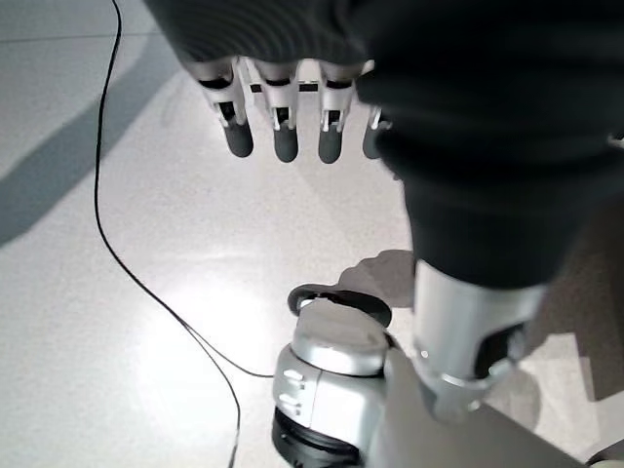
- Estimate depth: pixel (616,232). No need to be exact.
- 55 centimetres
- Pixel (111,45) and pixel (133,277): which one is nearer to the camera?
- pixel (133,277)
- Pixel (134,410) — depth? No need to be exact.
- 54 centimetres
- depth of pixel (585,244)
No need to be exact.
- 56 centimetres
